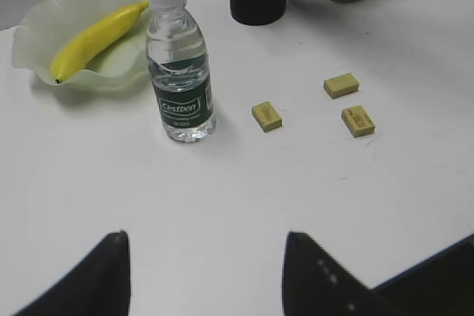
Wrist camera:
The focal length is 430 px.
Should the gripper head left in the camera's view if it wants to get sideways closer to the small olive-yellow eraser near (343, 85)?
=> no
Scanning the photo bottom row first and moving up, which gets encountered later, the bottle near (175, 47) or the yellowish eraser near (265, 114)?
=> the bottle
If the bottle near (175, 47) is handed over to where the yellowish eraser near (265, 114) sits, which way does it travel in the image, right or left?
=> right
If the yellowish eraser near (265, 114) drifted to the right in the image and the bottle near (175, 47) didn't move, would the two get closer horizontally?
=> no
